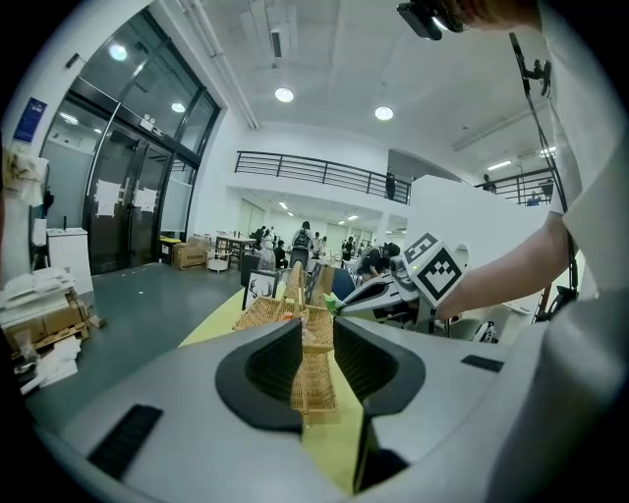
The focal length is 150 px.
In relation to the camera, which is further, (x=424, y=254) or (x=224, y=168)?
(x=224, y=168)

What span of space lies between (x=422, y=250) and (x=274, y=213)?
6989 millimetres

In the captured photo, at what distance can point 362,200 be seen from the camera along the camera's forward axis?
4414mm

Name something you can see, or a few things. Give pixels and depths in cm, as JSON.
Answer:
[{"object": "basket", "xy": [314, 381], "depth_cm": 31.1}]

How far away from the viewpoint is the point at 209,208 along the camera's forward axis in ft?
11.67

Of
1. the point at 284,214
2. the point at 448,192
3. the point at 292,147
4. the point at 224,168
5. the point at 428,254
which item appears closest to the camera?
the point at 428,254

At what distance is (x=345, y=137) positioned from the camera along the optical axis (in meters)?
4.33

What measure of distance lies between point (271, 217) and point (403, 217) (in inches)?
214.59

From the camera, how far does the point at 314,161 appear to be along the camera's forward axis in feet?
14.35

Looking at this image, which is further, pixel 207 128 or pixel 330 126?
pixel 330 126

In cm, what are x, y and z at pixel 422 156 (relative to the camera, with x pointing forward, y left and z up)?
(422.8, -388.1, 336.1)

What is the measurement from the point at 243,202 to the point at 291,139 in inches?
120.60

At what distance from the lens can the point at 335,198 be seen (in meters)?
4.37

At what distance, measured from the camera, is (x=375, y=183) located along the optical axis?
14.908 feet

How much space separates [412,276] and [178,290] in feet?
9.24

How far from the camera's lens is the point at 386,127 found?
3.75 meters

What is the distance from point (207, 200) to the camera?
3412 mm

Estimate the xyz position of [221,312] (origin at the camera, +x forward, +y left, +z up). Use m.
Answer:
(0.572, 0.419, -0.288)
